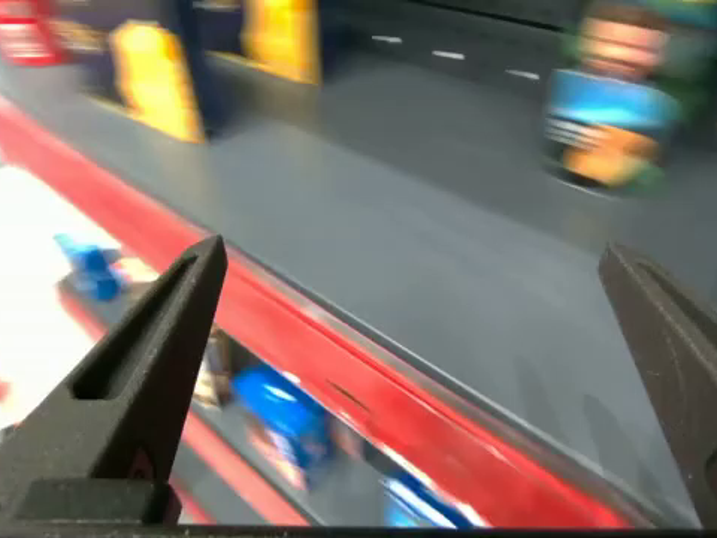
1. Estimate the distance that separates the shelf at (399, 224) and the point at (90, 419). Use centimetres. Roughly is fine. Return JSON.
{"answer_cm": 21}
2. Tell me how far into the scene the shelf at (399, 224) sits, measured from the camera. Use centimetres. Roughly is fine. Return JSON.
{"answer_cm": 27}
3. Tell me how far into the scene the point at (450, 465) sits, measured from the camera. Use centimetres. Roughly is fine. Return JSON.
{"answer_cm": 22}
